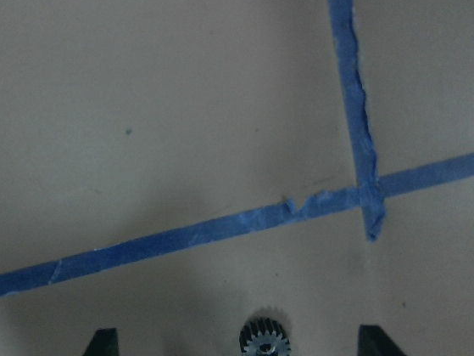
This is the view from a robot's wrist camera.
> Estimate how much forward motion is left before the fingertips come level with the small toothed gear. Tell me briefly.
Close to 1.5 cm.
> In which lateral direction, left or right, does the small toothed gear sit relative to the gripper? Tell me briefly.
Confirmed: right.
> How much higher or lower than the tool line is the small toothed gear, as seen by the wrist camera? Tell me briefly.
Around 1.4 cm down, I think.
